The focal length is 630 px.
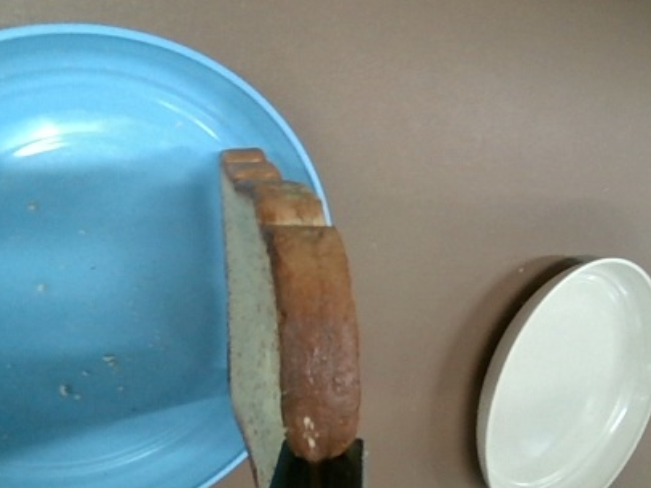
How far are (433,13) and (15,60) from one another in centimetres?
21.1

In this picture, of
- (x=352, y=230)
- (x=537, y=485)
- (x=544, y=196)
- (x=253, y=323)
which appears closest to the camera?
(x=253, y=323)

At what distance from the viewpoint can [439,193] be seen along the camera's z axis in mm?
364

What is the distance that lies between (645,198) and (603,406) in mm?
174

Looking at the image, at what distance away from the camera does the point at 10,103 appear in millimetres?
229

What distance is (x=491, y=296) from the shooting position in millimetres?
405

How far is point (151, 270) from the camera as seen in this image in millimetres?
268

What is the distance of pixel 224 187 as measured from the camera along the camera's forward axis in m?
0.235

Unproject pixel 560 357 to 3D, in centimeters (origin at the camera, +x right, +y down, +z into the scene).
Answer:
(17.5, 8.5, 45.5)

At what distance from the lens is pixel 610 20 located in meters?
0.416

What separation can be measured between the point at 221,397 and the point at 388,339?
111mm

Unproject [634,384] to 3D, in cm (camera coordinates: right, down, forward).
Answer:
(25.7, 11.7, 50.3)

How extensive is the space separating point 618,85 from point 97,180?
1.194ft

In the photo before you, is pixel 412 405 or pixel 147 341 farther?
pixel 412 405

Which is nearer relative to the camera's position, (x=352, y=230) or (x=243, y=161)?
(x=243, y=161)

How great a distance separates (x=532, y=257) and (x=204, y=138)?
0.826ft

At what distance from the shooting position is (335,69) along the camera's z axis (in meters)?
0.310

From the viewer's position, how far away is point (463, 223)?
379mm

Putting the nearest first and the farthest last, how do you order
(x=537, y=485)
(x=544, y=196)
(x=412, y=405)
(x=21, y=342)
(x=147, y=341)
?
(x=21, y=342)
(x=147, y=341)
(x=412, y=405)
(x=544, y=196)
(x=537, y=485)

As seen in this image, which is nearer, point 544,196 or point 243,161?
point 243,161

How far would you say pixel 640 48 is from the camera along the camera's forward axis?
0.440 metres

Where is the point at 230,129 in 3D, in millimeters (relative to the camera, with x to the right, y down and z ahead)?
(-41, -50, 273)

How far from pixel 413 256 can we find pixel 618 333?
232 millimetres
